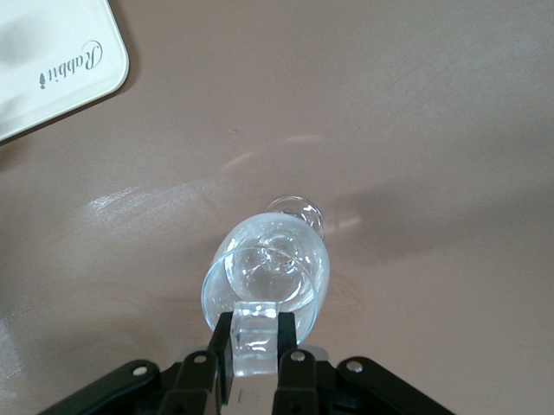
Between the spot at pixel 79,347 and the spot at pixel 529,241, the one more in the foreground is the spot at pixel 529,241.
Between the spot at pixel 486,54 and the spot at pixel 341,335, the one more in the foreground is the spot at pixel 486,54.
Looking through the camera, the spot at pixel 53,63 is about 0.378 m away.
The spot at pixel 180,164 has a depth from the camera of 0.378 m.
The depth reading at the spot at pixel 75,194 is 0.401 m.
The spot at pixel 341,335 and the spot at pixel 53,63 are 0.453 m apart.
